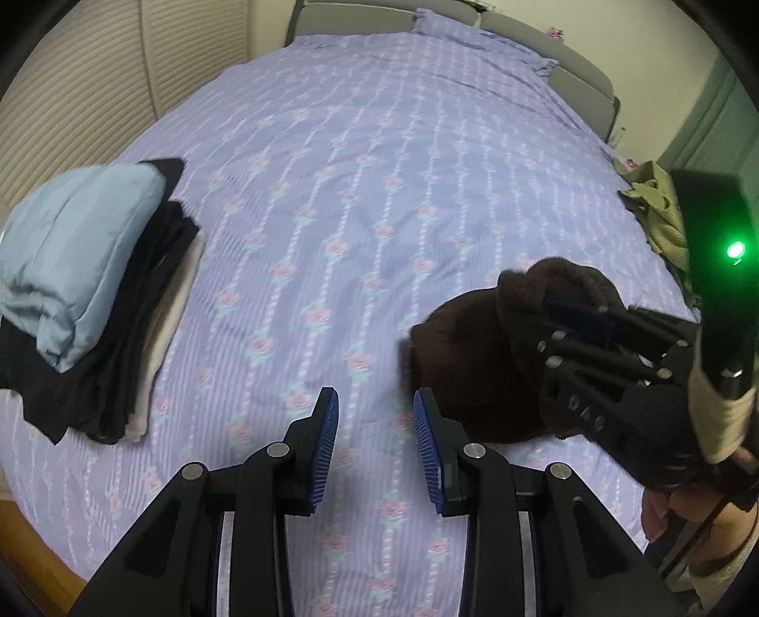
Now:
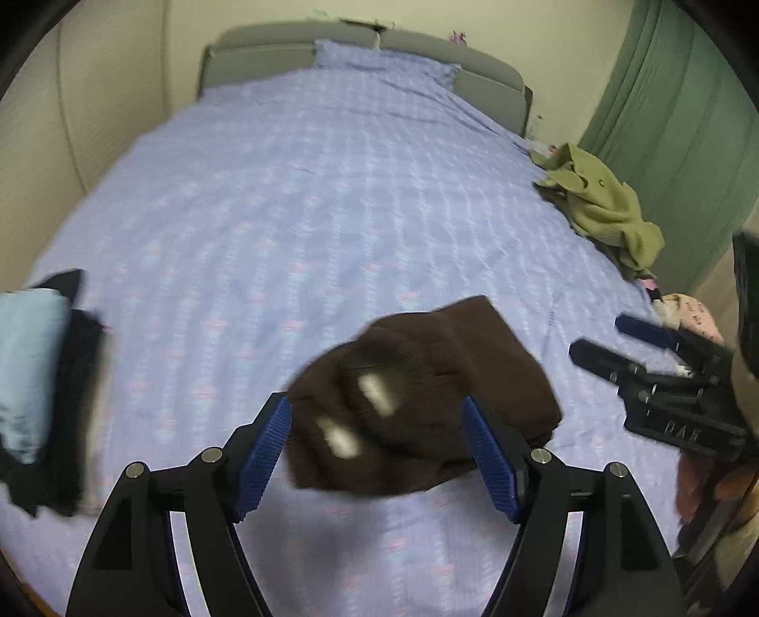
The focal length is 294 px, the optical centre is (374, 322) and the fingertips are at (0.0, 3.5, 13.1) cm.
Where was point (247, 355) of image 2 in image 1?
[375, 283]
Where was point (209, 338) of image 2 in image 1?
[331, 259]
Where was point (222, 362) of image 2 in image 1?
[343, 286]
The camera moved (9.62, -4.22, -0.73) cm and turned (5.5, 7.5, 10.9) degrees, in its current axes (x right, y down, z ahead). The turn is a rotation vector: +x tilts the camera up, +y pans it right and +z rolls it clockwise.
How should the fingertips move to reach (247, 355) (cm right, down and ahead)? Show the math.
Same point in image 1: (375, 283)
Lens distortion: too large to triangulate
Estimated depth ≈ 30.2 cm
Right of the camera ≈ -14.1 cm
Down from the camera ≈ 3.7 cm
From the fingertips = (right, down, depth) - fingertips = (-14.1, 3.7, 30.2) - (0.0, 3.5, 13.1) = (-14.1, 0.2, 17.1) cm
Between the fingers? no
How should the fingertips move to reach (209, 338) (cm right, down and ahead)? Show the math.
Same point in image 1: (331, 259)
Lens distortion: too large to triangulate
Estimated depth ≈ 30.4 cm
Right of the camera ≈ -19.3 cm
Down from the camera ≈ 1.8 cm
From the fingertips = (right, down, depth) - fingertips = (-19.3, 1.8, 30.4) - (0.0, 3.5, 13.1) = (-19.3, -1.7, 17.3) cm
Between the fingers? no
